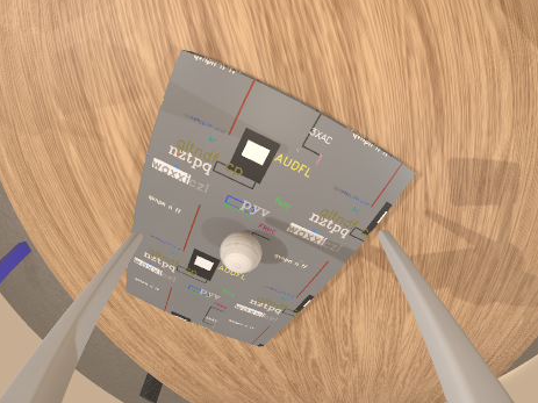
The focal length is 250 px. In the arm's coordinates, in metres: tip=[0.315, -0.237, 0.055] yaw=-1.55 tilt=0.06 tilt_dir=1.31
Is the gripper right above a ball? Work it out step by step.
Ball: at (241, 252)
Going straight down, the gripper lands at: (267, 180)
Error right in the image: about -0.016 m
Error up in the image: about -0.037 m
Image right, in the arm's axes = (cos(yaw), sin(yaw)) = (cos(-1.55), sin(-1.55)) = (0.021, -1.000)
Image up, in the arm's axes = (-sin(yaw), cos(yaw)) = (1.000, 0.021)
Move = error right * image right + error up * image up = -0.016 * (0.021, -1.000) + (-0.037) * (1.000, 0.021) = (-0.037, 0.015) m
Goal = tip + move = (0.315, -0.237) + (-0.037, 0.015) = (0.278, -0.222) m
Length of the move = sqrt((-0.037)^2 + 0.015^2) = 0.040 m
Lined up (within 0.02 m)? 0.040 >= 0.02, so no
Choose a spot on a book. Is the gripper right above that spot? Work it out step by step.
Book: at (255, 186)
Going straight down, the gripper lands at: (267, 180)
Error right in the image: about -0.008 m
Error up in the image: about -0.004 m
Image right, in the arm's axes = (cos(yaw), sin(yaw)) = (cos(-1.55), sin(-1.55)) = (0.021, -1.000)
Image up, in the arm's axes = (-sin(yaw), cos(yaw)) = (1.000, 0.021)
Move = error right * image right + error up * image up = -0.008 * (0.021, -1.000) + (-0.004) * (1.000, 0.021) = (-0.004, 0.008) m
Goal = tip + move = (0.315, -0.237) + (-0.004, 0.008) = (0.311, -0.229) m
Length of the move = sqrt((-0.004)^2 + 0.008^2) = 0.009 m
Lined up (within 0.02 m)? 0.009 < 0.02, so yes
